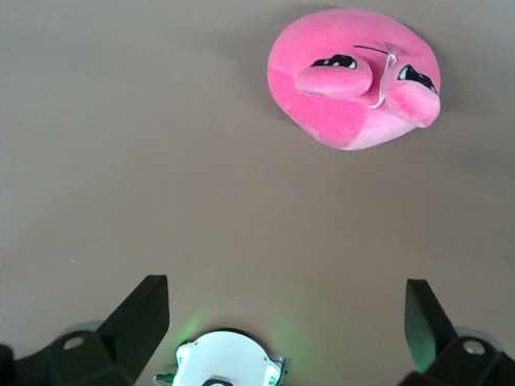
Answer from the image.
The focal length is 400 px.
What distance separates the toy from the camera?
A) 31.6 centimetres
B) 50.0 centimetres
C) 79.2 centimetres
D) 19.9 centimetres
A
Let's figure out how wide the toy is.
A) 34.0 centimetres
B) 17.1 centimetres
B
